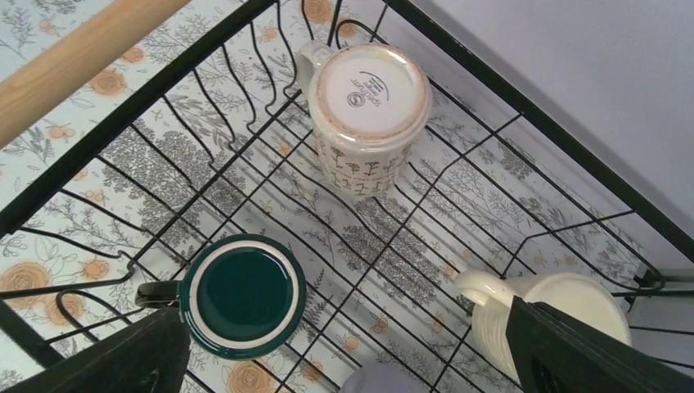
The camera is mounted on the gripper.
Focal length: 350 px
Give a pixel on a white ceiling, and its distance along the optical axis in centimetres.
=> no white ceiling in view
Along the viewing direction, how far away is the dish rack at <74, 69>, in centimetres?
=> 15.7
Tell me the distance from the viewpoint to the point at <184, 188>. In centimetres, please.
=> 34.7
